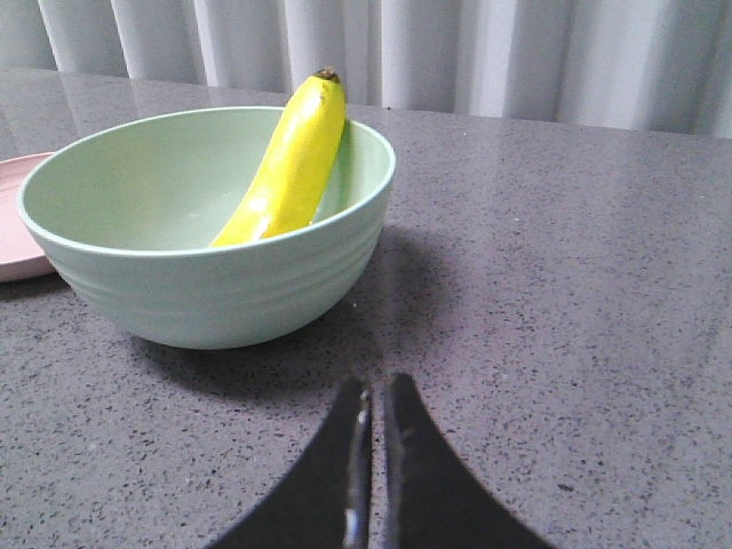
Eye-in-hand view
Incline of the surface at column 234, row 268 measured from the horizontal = 82°
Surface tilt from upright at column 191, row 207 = 31°
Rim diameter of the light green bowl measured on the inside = 187 mm
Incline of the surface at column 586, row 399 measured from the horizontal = 0°
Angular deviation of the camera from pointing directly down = 57°
